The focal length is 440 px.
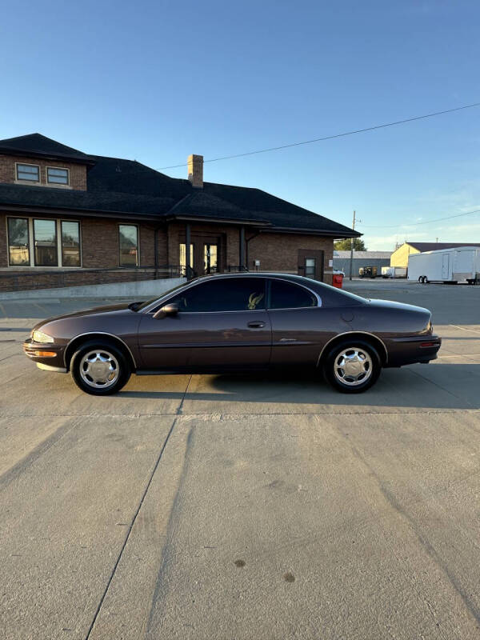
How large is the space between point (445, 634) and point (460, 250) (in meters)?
43.4

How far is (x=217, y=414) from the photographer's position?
4547mm

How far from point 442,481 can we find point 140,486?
2155 millimetres

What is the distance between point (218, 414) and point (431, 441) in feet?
6.63

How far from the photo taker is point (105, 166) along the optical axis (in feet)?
76.7

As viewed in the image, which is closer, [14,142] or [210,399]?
[210,399]

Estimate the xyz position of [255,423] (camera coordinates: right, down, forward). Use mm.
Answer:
(152, 1010, 4277)

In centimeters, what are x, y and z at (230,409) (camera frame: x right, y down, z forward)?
(-11, 96, 471)

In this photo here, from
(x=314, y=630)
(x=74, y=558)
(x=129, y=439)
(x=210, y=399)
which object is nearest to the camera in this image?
(x=314, y=630)

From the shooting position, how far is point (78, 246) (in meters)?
19.5

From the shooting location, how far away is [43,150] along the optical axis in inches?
752

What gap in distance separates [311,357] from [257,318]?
804 millimetres

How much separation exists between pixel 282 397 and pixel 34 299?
15314mm

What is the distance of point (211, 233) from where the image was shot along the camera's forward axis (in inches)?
851

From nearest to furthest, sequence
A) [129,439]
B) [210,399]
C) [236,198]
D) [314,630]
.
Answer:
[314,630]
[129,439]
[210,399]
[236,198]

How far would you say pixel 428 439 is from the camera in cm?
390

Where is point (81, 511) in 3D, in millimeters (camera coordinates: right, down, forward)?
(-1002, 1209, 2768)

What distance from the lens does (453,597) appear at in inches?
81.6

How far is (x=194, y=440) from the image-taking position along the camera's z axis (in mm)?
3861

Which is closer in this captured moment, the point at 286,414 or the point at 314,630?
the point at 314,630

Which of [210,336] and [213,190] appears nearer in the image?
[210,336]

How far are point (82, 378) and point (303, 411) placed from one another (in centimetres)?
260

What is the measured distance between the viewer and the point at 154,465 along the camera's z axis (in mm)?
3387
